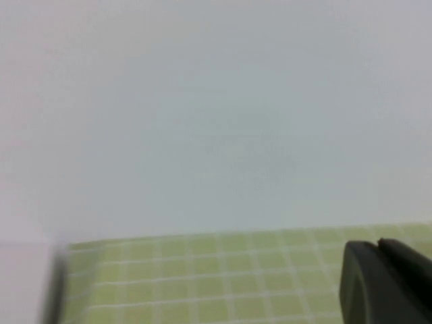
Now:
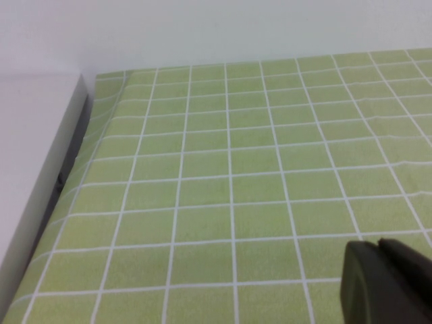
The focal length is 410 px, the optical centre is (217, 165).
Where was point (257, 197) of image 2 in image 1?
out of view
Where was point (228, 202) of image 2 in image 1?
out of view
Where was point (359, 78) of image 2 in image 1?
[305, 271]
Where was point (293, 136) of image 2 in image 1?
out of view
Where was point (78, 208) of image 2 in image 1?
out of view
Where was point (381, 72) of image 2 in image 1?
[323, 263]
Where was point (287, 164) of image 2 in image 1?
out of view
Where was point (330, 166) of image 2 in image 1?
out of view
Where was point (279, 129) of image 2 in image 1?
out of view
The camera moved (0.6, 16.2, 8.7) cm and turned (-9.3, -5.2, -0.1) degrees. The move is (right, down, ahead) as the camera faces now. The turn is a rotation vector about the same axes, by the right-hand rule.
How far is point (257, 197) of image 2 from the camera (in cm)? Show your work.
Same point in image 1: out of view, so can't triangulate
Depth ~ 36.0 cm
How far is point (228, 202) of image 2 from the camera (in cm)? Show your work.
Same point in image 1: out of view, so can't triangulate
Depth ~ 35.9 cm
